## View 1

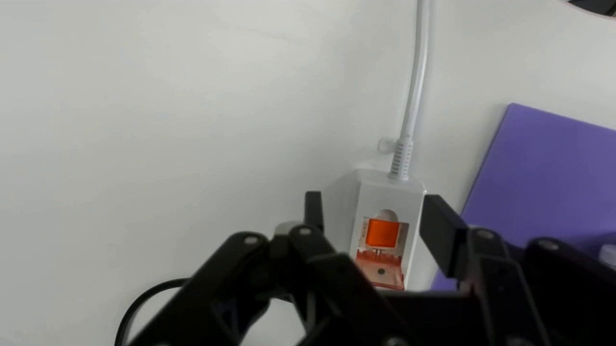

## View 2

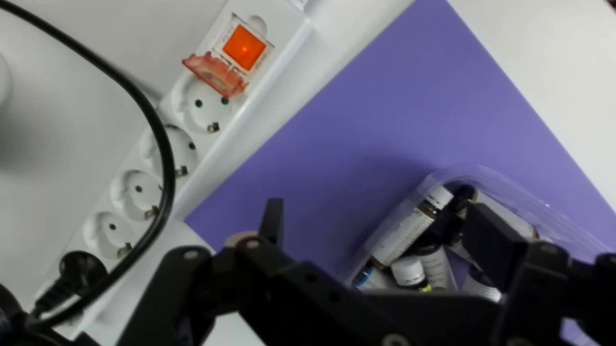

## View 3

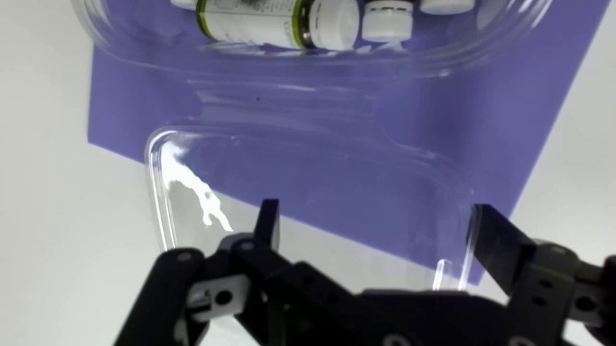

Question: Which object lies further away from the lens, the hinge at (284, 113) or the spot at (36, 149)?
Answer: the spot at (36, 149)

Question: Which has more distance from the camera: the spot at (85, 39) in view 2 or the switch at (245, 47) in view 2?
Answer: the spot at (85, 39) in view 2

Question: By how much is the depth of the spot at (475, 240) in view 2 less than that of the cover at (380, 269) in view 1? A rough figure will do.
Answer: 10 cm

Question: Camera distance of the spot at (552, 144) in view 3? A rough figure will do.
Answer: 16 cm

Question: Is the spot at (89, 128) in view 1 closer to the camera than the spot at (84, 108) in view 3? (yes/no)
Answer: no

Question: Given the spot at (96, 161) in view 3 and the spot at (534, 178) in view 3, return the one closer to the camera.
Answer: the spot at (534, 178) in view 3

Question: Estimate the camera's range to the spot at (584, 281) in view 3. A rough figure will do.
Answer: 11 cm

